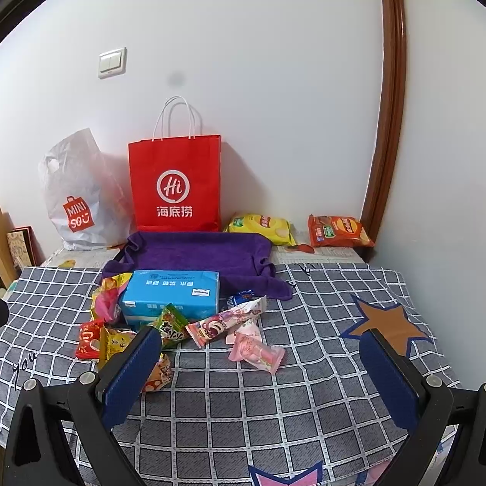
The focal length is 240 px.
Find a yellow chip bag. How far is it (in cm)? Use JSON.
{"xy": [261, 227], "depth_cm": 62.7}
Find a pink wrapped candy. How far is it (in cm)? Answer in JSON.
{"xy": [255, 351], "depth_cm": 30.4}
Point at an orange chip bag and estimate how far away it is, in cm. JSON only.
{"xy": [338, 230], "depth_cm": 65.6}
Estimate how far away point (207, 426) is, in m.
0.220
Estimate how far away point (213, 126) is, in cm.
54.5
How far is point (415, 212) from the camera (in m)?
0.514
